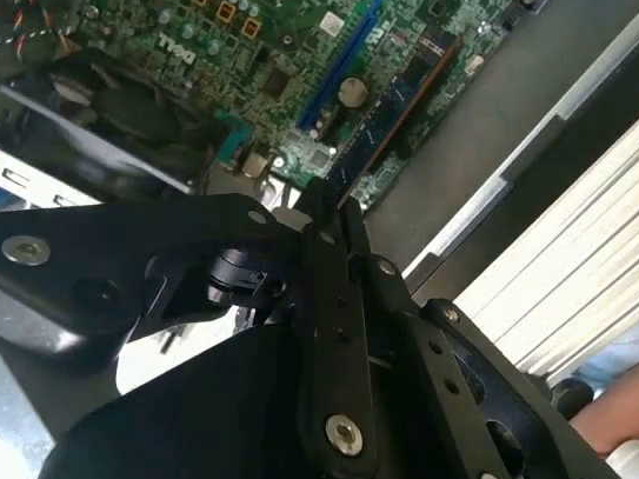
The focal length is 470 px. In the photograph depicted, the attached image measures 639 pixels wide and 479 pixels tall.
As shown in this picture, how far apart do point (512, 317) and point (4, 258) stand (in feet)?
1.47

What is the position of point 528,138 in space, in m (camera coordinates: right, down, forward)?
(0.085, -0.041, 0.188)

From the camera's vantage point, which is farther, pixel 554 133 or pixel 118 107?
pixel 118 107

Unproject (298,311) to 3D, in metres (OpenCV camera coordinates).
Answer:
(-0.004, 0.014, 0.090)

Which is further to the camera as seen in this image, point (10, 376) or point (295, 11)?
point (295, 11)

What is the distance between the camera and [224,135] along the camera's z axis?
0.904 feet

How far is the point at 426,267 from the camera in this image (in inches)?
8.53

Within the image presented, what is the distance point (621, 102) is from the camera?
17.5 centimetres

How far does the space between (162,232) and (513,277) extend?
0.39 m

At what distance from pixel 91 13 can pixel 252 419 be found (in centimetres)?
32.5

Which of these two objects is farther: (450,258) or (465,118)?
(465,118)

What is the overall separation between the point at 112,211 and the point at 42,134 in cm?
14.3

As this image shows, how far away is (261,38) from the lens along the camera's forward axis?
30.8cm

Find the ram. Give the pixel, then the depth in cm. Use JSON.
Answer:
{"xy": [398, 100], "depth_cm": 14.2}

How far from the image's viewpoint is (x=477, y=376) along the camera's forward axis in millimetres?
103

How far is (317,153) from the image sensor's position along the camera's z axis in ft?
1.14

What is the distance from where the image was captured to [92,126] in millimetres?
203

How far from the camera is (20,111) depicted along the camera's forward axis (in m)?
0.20
